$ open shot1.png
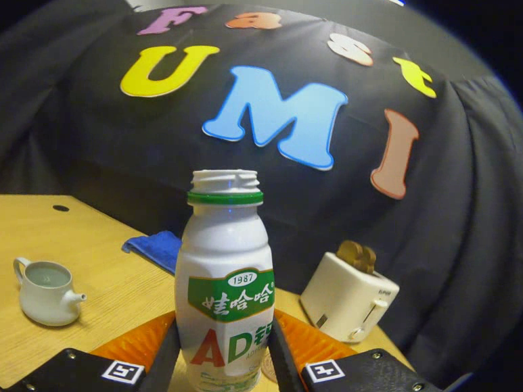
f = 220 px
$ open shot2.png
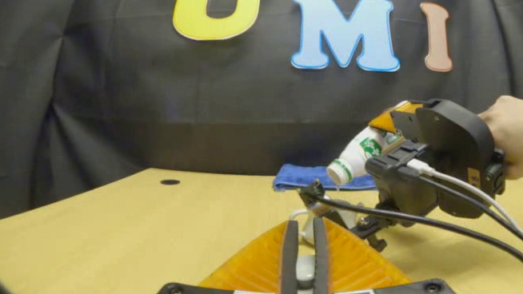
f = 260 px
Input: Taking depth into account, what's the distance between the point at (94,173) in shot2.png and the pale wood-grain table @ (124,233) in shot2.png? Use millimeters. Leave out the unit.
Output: 579
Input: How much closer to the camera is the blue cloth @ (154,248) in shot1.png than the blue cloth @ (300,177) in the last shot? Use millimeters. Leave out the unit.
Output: 341
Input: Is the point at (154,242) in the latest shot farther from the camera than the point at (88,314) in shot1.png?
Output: yes
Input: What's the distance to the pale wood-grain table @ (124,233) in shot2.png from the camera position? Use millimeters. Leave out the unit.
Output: 377
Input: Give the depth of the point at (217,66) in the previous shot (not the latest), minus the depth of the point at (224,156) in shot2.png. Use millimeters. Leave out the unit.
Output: -328
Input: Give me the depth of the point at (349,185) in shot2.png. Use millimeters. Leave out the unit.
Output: 655
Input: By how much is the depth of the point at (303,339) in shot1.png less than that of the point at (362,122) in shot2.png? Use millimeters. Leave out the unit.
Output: 677
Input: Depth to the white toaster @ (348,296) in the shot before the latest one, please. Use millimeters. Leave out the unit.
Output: 284
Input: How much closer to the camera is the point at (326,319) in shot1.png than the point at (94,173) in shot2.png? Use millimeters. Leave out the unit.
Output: 512
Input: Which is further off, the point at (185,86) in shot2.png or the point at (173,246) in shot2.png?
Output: point at (185,86) in shot2.png
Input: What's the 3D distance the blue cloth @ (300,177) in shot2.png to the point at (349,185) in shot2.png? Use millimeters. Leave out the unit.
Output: 138
